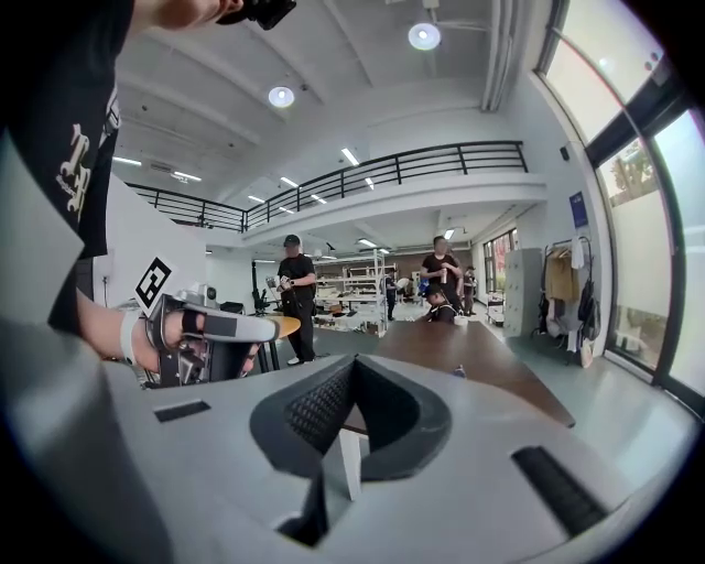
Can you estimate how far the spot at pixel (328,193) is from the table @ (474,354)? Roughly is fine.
14 ft.
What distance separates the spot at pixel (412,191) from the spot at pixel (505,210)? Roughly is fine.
9 ft.
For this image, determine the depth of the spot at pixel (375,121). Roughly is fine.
10 ft.
